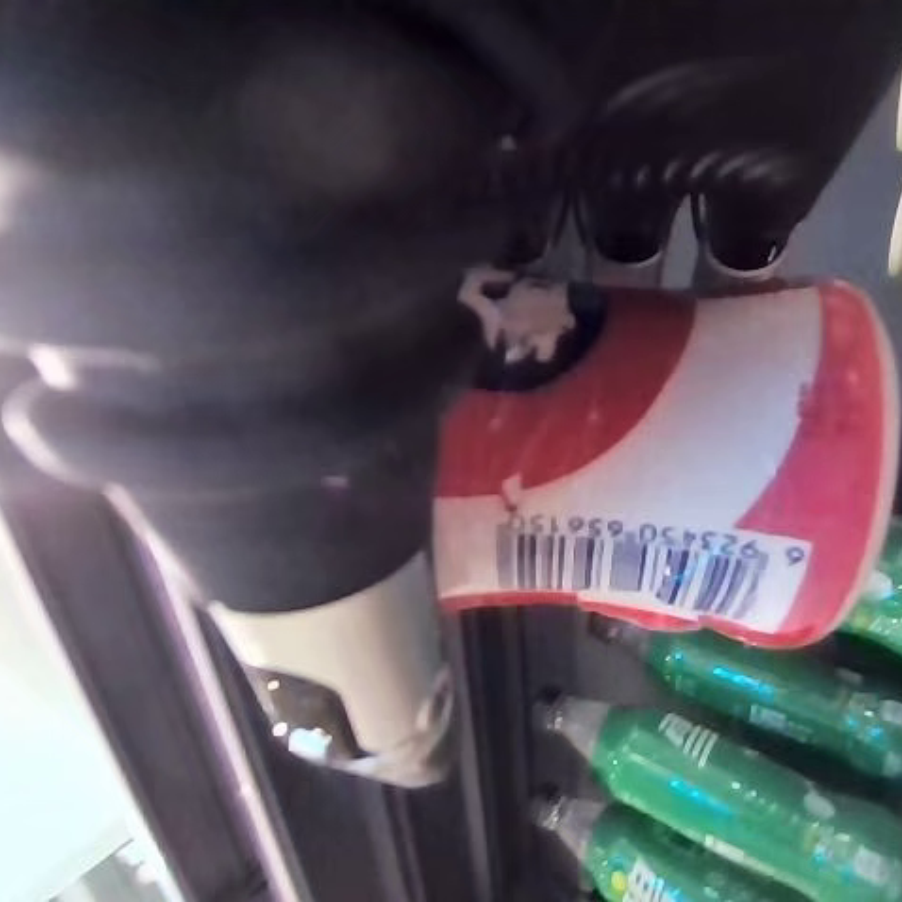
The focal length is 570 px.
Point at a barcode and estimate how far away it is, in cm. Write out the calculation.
Location: (712, 582)
Opposite edges: (496, 563), (762, 581)
Size in the image = √((762 − 496)² + (581 − 563)²) = 267 px
Real size ≈ 3.9 cm
Depth = focal length × real size ÷ size in the image = 570 × 3.9 ÷ 267 = 8.3 cm
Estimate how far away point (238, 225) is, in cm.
4.1
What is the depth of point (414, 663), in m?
0.077
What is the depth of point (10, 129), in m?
0.035
